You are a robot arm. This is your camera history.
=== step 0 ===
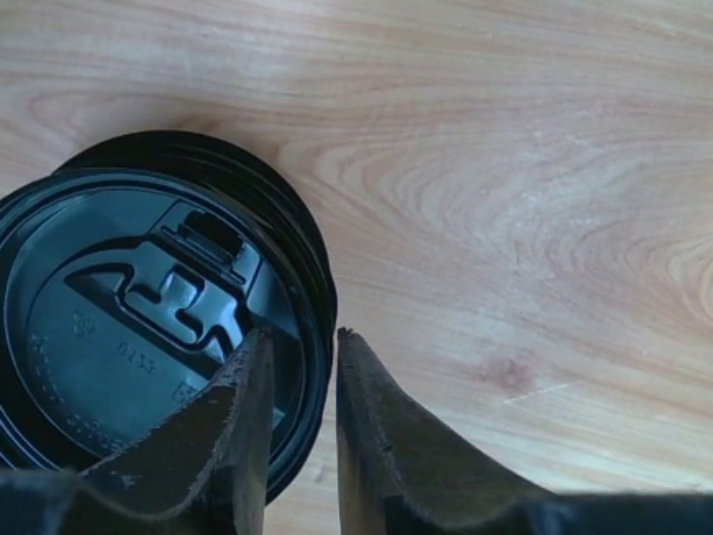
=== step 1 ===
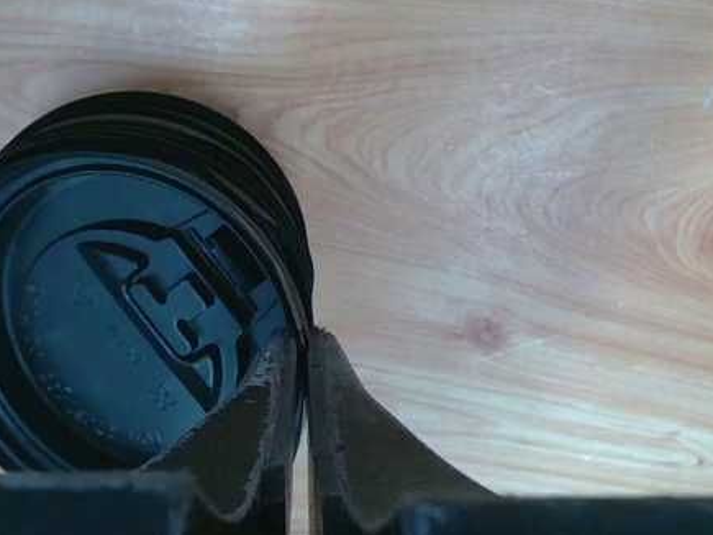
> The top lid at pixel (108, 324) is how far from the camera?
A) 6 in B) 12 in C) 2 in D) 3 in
A)
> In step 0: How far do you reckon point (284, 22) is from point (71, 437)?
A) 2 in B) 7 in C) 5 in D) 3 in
C)
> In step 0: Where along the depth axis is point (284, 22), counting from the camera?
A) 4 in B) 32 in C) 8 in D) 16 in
C)
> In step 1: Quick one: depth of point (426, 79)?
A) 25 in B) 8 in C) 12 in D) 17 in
B)
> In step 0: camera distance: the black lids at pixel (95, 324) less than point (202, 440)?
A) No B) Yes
A)
